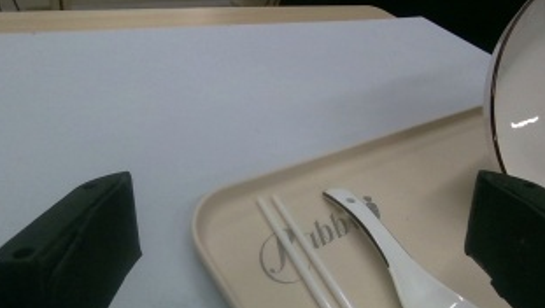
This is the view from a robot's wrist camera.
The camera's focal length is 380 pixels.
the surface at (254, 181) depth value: 24 cm
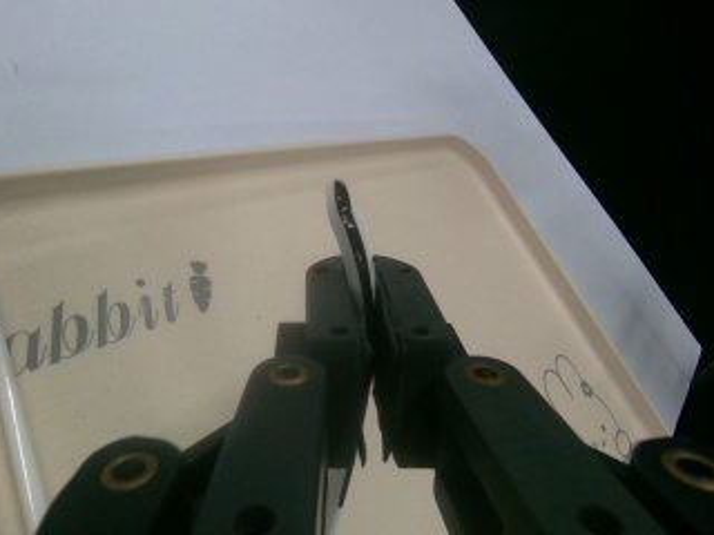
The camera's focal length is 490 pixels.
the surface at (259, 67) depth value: 26 cm
